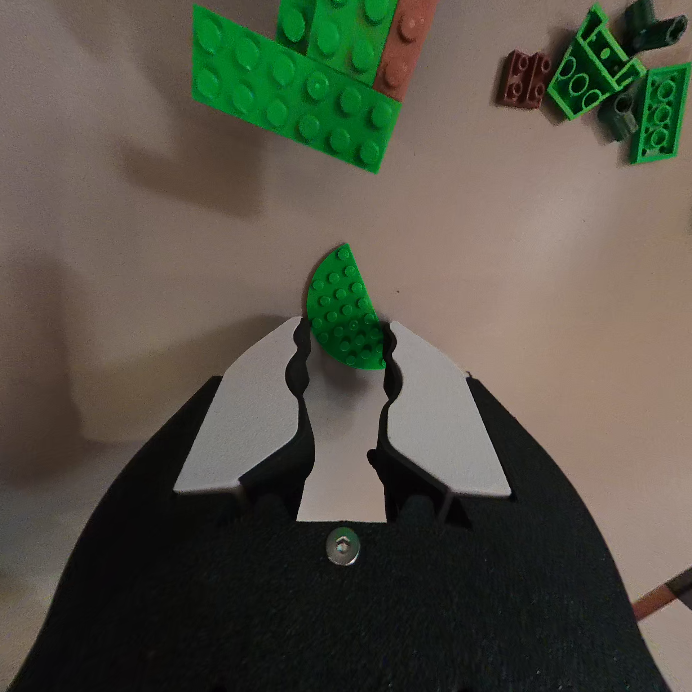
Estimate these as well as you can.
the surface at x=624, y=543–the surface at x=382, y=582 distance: 25 centimeters.
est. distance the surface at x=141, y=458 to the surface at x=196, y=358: 9 centimeters.
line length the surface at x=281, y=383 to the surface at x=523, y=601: 7 centimeters.
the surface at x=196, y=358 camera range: 15 centimeters.
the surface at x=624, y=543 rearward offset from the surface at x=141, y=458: 12 centimeters.
